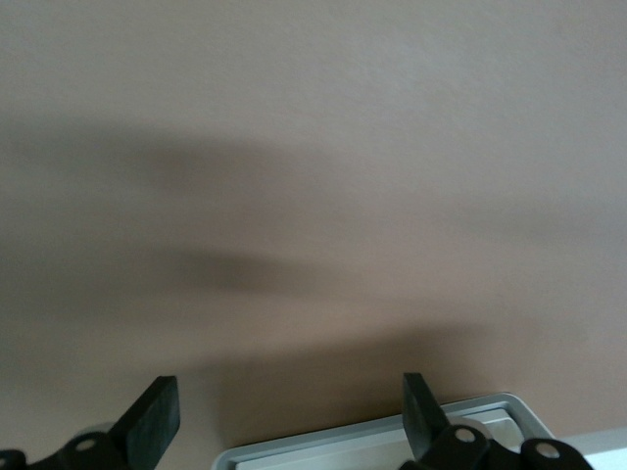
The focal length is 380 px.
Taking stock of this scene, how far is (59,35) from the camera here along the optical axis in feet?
0.776

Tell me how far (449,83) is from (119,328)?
0.313 meters

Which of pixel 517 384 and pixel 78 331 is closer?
pixel 78 331

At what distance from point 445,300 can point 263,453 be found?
0.211 m

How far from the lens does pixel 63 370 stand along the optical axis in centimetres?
31.3

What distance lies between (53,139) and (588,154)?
38.7 cm

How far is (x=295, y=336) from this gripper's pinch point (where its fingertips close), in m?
0.156

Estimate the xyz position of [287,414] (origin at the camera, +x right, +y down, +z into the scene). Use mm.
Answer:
(-26, 160, 345)

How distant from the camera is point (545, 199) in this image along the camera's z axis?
0.971ft

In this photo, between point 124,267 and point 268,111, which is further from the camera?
point 124,267

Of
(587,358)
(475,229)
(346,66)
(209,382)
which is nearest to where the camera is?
(346,66)

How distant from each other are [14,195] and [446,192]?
312mm

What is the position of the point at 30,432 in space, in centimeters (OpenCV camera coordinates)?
(-24.9, 16.9, 32.9)

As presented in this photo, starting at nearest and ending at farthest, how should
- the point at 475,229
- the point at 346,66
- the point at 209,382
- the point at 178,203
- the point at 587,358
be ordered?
the point at 346,66 < the point at 178,203 < the point at 475,229 < the point at 209,382 < the point at 587,358

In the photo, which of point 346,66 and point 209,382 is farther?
point 209,382

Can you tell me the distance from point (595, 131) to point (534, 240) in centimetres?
9.1

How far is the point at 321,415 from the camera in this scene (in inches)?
13.72

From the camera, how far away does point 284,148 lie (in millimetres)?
269

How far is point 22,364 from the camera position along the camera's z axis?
0.308 m

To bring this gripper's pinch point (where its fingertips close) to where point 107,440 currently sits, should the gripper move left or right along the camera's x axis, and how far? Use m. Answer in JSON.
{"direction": "left", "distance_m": 0.049}

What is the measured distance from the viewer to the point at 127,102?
9.91 inches

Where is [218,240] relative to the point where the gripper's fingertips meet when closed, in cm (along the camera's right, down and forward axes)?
(-6.3, -6.1, 12.3)

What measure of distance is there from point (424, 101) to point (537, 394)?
29.5 centimetres

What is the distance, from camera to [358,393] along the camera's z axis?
0.343 m

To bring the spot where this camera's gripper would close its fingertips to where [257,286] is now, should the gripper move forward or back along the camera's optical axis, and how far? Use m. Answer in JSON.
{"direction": "forward", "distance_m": 0.137}

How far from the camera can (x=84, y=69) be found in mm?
243

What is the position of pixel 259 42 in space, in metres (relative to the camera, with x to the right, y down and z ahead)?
(-0.038, -0.129, 0.247)
